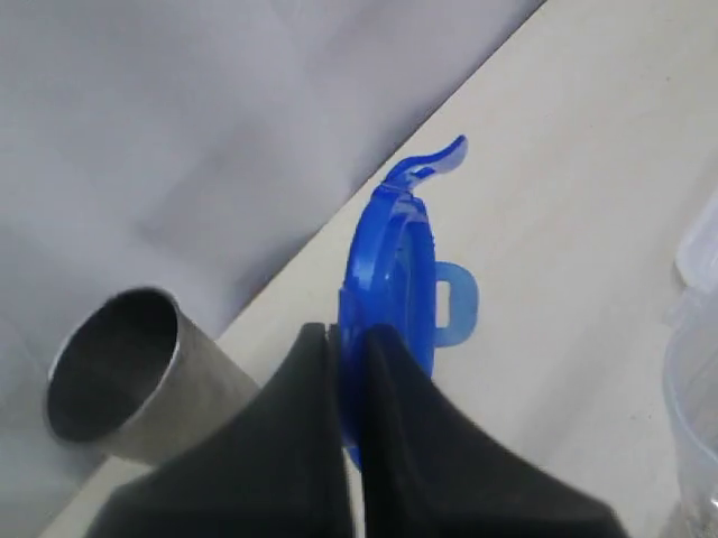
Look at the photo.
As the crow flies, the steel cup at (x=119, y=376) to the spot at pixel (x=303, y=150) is 22 centimetres.
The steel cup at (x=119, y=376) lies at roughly 34 centimetres from the camera.
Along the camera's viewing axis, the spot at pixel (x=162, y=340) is 35 centimetres out.
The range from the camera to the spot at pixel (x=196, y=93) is 38 centimetres.
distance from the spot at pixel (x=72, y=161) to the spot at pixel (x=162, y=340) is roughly 13 centimetres
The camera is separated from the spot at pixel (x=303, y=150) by 46 centimetres.
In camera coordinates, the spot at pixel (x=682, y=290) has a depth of 33 centimetres.
